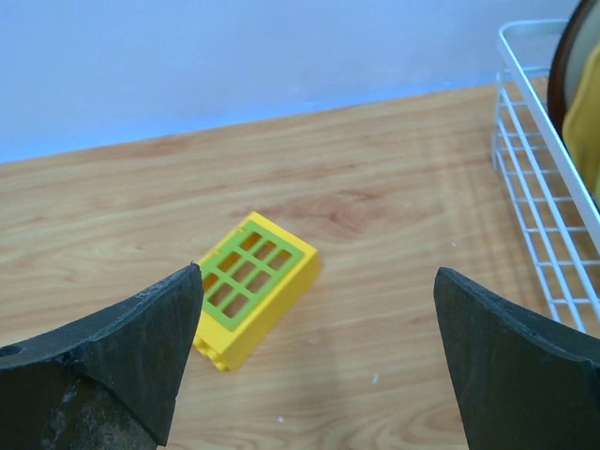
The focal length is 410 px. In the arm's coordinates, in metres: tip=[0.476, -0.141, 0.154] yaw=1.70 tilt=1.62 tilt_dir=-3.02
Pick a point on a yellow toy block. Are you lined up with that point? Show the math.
Yellow toy block: at (251, 286)
Going straight down, the gripper lands at: (339, 403)
Error right in the image: about -0.056 m
Error up in the image: about 0.068 m
Image right, in the arm's axes = (cos(yaw), sin(yaw)) = (cos(1.70), sin(1.70)) = (-0.129, 0.992)
Image up, in the arm's axes = (-sin(yaw), cos(yaw)) = (-0.992, -0.129)
Move = error right * image right + error up * image up = -0.056 * (-0.129, 0.992) + 0.068 * (-0.992, -0.129) = (-0.060, -0.064) m
New position = tip + move = (0.476, -0.141) + (-0.060, -0.064) = (0.416, -0.205) m
Length of the move = sqrt((-0.060)^2 + (-0.064)^2) = 0.088 m
Lined up (within 0.02 m)? 0.088 >= 0.02, so no
